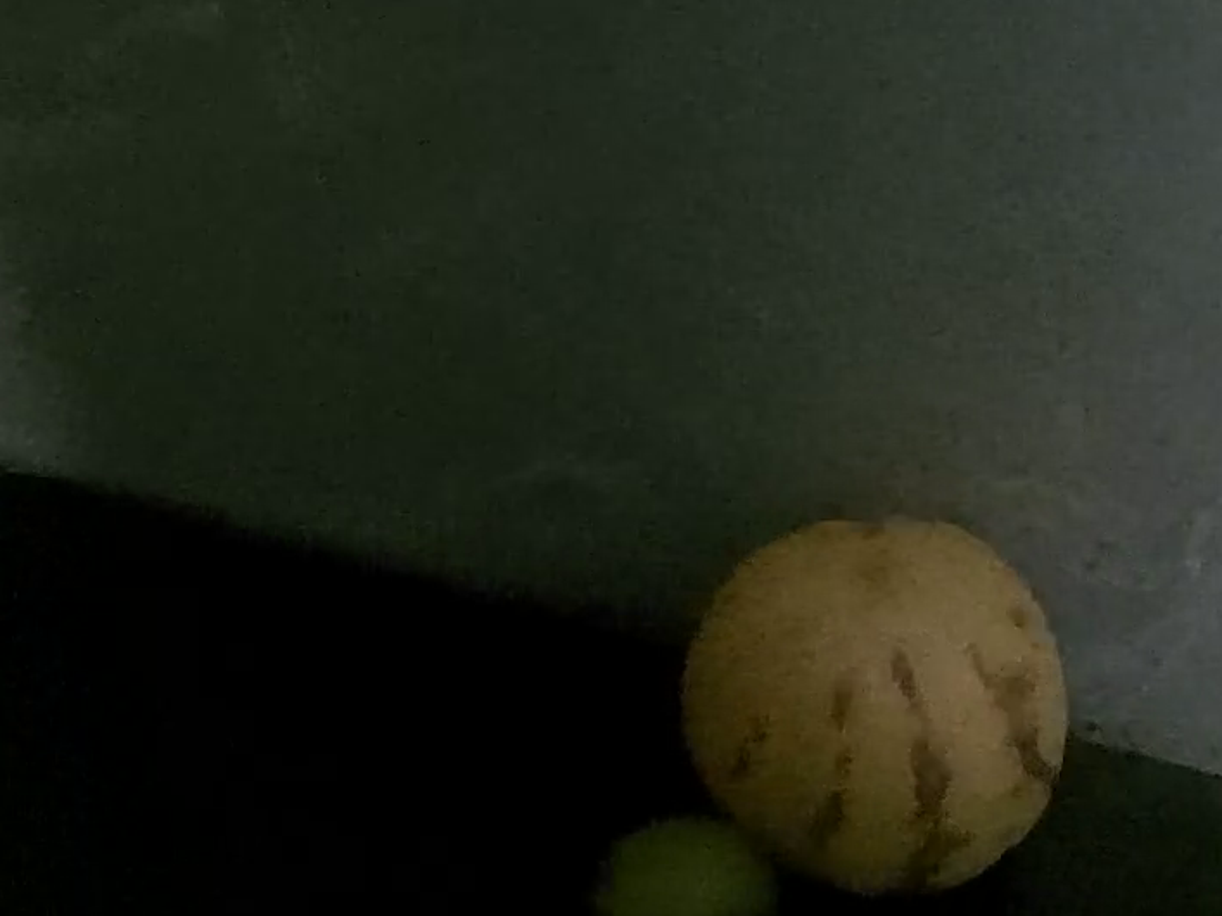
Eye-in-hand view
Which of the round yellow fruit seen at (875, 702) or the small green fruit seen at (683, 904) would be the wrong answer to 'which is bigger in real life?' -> The small green fruit
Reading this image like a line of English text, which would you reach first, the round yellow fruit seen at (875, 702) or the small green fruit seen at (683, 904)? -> The small green fruit
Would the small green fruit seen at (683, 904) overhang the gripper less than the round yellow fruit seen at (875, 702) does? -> Yes
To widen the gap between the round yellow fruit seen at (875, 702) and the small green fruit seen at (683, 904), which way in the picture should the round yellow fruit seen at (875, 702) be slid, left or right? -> Right
